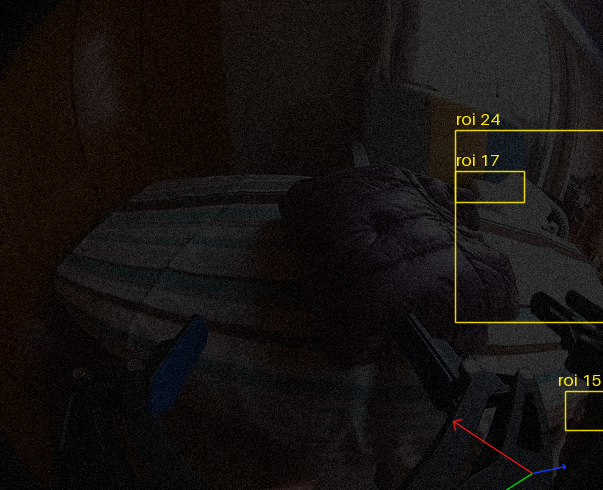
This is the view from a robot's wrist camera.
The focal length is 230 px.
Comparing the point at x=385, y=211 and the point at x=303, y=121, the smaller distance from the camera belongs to the point at x=385, y=211.
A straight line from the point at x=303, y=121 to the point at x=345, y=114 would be 27.4cm long.
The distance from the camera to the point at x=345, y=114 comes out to 128.7cm.
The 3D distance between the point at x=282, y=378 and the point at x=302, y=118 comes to 151.0cm.
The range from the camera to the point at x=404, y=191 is 31.5cm.
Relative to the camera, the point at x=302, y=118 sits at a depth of 136.0cm.
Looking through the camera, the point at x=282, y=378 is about 21.8cm away.
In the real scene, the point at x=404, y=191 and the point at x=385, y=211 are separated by 7.0cm, point to point.
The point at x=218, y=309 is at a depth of 28.8cm.
